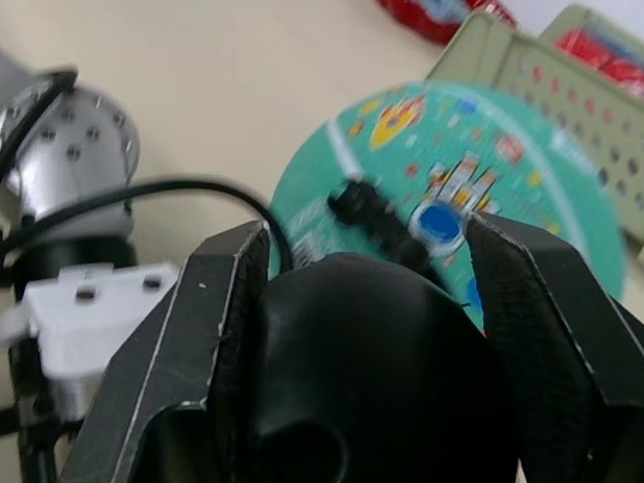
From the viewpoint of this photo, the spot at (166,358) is 0.064m away.
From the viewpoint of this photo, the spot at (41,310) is 0.168m away.
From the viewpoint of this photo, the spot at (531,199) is 0.214m away.
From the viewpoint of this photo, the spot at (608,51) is 0.625m away.
